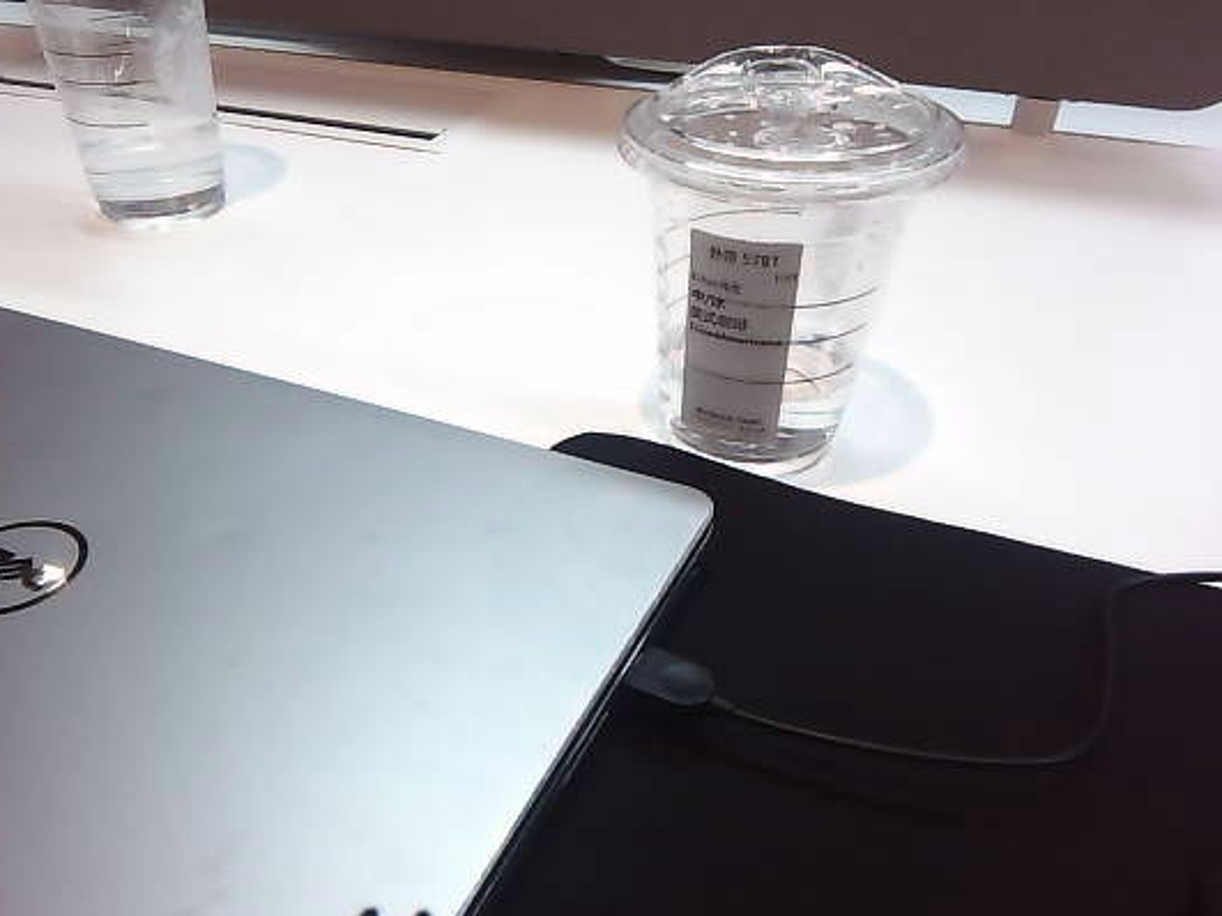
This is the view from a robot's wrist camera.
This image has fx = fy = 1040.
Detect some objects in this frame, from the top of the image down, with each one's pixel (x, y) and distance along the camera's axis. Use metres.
1. clear plastic cup: [134, 81]; 0.480 m
2. clear plastic cup: [783, 180]; 0.274 m
3. black cable: [657, 673]; 0.254 m

